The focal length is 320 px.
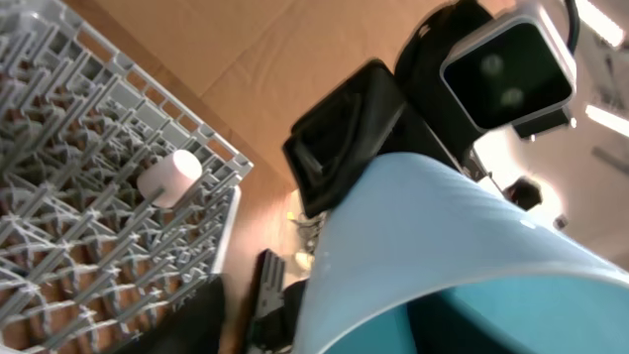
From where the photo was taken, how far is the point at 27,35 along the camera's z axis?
51.2 centimetres

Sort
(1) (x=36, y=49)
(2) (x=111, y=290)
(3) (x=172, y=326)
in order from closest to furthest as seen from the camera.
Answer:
(3) (x=172, y=326) < (2) (x=111, y=290) < (1) (x=36, y=49)

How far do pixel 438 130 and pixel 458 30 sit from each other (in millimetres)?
74

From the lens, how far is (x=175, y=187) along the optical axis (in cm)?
52.5

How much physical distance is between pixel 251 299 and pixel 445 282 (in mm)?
613

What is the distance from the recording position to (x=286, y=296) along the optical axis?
519 mm

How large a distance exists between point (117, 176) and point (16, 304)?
9.00 inches

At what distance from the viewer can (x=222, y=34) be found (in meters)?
0.814

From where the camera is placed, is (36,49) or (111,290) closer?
(111,290)

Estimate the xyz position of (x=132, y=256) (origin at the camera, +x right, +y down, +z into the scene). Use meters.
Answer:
(-0.260, 0.113, 0.459)

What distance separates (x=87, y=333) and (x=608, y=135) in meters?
5.073

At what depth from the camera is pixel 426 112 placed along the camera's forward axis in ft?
0.551

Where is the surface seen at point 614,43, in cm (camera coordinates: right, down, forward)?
(305.9, -136.3, 322.6)

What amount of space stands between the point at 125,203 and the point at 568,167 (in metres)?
4.892

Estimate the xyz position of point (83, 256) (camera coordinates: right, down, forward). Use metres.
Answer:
(-0.305, 0.105, 0.424)

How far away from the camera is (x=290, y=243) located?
843 millimetres

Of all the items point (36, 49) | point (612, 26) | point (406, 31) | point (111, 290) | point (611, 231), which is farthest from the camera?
point (611, 231)

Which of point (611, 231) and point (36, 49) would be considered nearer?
point (36, 49)

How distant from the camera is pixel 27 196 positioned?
0.399 meters

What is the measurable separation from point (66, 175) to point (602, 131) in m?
4.985

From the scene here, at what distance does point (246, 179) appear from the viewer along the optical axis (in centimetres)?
85.4

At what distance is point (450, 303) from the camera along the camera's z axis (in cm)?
7.3

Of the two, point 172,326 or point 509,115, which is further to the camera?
point 509,115
